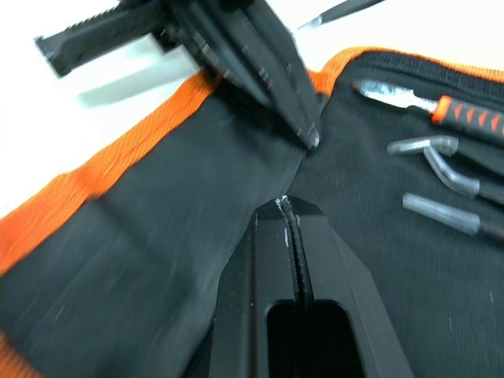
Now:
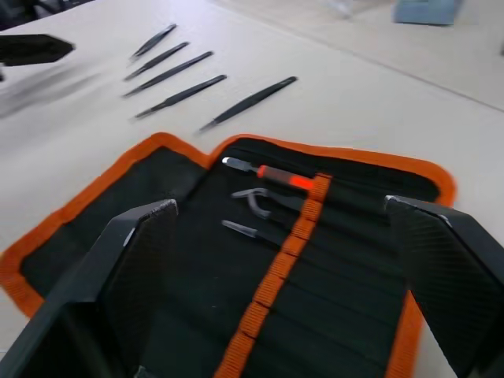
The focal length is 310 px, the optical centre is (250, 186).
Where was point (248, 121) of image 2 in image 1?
[371, 28]
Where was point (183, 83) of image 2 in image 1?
out of view
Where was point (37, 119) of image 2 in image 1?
out of view
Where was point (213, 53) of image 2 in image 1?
out of view
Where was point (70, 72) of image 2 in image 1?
out of view
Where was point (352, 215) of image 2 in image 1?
out of view
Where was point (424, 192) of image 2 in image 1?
out of view
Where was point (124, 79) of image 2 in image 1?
out of view
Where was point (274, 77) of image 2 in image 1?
out of view
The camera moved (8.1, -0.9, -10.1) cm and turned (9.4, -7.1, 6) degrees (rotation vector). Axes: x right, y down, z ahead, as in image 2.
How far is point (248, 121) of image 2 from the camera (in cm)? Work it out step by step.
In image 1: (371, 28)
Lens distortion: small
Without the rotation = (371, 28) rotated by (-9.4, 7.1, -6) degrees = (392, 68)
Parallax in x = 392 − 248 = 144 px
Pixels from centre = 392 − 250 = 142 px
Depth = (focal length × move right − pixels from centre × move ahead) ÷ parallax = (310 × 8.1 − 142 × (-10.1)) ÷ 144 = (2511 − (-1434.2)) ÷ 144 = 3945.2 ÷ 144 = 27.4 cm
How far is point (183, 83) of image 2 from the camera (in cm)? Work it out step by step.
In image 1: out of view, so can't triangulate
Depth by eye ≈ 34.2 cm
